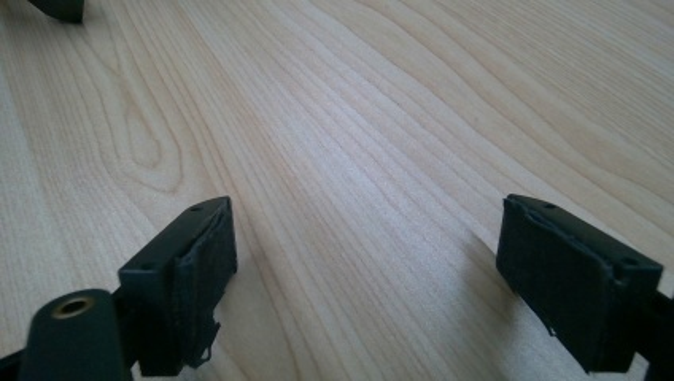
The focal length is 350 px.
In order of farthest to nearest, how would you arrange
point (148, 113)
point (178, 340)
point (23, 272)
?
point (148, 113), point (23, 272), point (178, 340)

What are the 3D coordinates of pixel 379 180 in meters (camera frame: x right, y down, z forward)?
(0.014, -0.003, 0.116)

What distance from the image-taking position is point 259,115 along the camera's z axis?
130 millimetres

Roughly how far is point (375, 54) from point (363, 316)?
106 millimetres

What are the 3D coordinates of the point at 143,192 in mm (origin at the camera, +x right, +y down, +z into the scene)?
(-63, 1, 113)

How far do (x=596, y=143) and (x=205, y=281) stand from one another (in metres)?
0.136

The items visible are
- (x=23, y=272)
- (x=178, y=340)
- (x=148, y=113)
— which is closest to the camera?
(x=178, y=340)

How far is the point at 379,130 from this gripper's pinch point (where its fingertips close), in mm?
32

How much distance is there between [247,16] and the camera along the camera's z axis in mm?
159

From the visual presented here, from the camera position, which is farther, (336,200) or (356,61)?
(356,61)

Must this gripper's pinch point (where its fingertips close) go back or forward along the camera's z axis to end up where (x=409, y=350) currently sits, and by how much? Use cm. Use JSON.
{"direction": "back", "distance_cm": 2.2}

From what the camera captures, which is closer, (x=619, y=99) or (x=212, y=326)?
(x=212, y=326)

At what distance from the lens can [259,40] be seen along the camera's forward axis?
5.94 inches

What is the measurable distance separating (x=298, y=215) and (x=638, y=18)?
0.181 meters

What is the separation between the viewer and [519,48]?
149 millimetres

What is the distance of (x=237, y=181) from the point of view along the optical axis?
0.379ft

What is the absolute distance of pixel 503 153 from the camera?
0.121 m

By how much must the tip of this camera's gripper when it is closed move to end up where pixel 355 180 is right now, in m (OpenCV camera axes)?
(-0.003, -0.010, 0.004)

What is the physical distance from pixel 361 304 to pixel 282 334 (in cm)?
2.3

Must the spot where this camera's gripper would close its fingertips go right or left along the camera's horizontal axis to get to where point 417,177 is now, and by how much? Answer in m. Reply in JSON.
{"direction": "right", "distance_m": 0.018}

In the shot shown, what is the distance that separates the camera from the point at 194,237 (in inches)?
2.65

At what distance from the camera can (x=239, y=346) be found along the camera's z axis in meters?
0.091

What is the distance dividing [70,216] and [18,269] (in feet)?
0.063

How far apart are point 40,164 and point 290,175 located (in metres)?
0.087

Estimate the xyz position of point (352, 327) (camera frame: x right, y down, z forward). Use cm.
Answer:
(0.4, 3.7, 9.3)

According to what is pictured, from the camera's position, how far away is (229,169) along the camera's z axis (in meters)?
0.118

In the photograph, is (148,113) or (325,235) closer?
(325,235)
